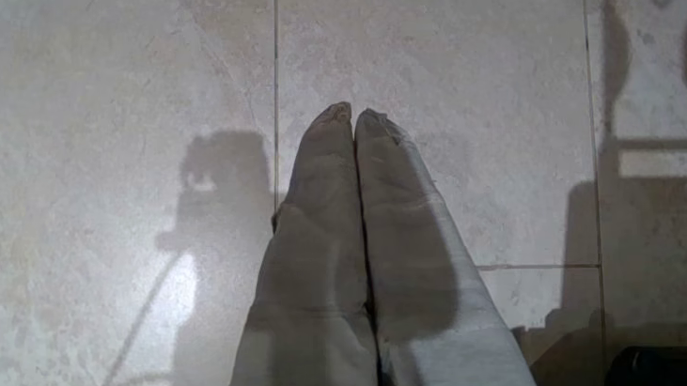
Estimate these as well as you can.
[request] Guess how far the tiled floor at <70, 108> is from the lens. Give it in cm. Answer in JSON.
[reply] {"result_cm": 62.1}
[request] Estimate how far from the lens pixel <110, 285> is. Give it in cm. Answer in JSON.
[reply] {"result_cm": 61.6}
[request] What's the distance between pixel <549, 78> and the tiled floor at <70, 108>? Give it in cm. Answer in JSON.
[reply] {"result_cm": 50.3}
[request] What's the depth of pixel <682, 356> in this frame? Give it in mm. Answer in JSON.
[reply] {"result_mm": 583}
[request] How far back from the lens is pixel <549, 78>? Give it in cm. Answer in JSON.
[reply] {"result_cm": 66.6}
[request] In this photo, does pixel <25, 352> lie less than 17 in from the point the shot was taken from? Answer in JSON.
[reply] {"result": false}
